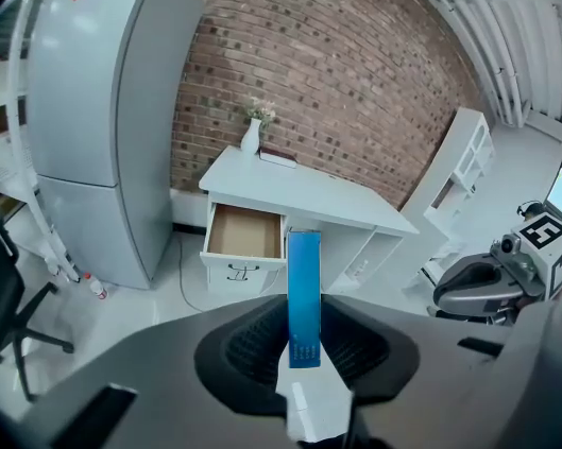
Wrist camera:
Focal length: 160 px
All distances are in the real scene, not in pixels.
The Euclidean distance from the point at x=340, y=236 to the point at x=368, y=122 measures 93.8 cm.
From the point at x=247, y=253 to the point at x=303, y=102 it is 98.7 cm.
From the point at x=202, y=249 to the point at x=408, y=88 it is 217.1 cm.
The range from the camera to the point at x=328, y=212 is 68.6 cm.
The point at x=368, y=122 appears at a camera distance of 100.5 cm.
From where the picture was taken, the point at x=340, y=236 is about 118.4 cm away.
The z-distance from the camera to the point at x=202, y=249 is 126.3 cm.
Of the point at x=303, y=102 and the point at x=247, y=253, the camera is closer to the point at x=247, y=253.
